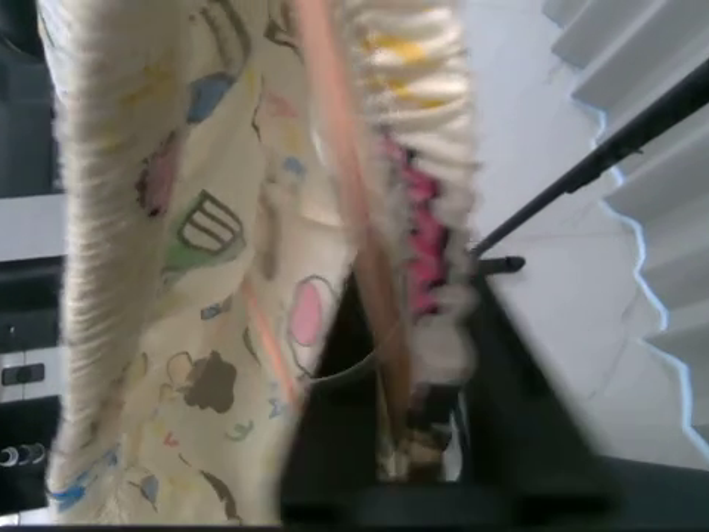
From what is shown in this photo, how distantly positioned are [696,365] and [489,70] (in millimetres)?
1012

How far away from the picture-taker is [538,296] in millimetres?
1230

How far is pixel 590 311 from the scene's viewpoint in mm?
1254

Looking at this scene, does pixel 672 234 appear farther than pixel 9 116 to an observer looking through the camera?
Yes

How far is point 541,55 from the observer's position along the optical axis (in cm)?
149.8

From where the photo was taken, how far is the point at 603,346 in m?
1.231

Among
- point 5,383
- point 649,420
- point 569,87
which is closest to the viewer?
point 5,383

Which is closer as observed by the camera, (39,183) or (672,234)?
(39,183)

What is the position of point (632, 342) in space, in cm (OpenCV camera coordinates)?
(75.4, 20.6, 125.6)

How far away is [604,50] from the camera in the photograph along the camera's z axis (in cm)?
138.9

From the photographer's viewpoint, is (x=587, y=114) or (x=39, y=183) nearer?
(x=39, y=183)

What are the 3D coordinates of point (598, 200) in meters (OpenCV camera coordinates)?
(0.727, -0.197, 1.386)

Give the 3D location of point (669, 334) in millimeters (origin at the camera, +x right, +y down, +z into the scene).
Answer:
(835, 182, 1222)

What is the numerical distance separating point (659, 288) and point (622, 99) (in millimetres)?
569

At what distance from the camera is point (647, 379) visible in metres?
1.231

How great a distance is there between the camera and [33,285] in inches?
13.89

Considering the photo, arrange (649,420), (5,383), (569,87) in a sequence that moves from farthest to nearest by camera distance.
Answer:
(569,87) > (649,420) > (5,383)

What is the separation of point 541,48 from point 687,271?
2.705 ft

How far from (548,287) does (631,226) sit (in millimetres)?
373

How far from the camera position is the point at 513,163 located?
4.410ft

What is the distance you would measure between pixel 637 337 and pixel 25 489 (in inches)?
53.84

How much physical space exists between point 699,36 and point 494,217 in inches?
26.08

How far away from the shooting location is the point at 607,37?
1.376 metres
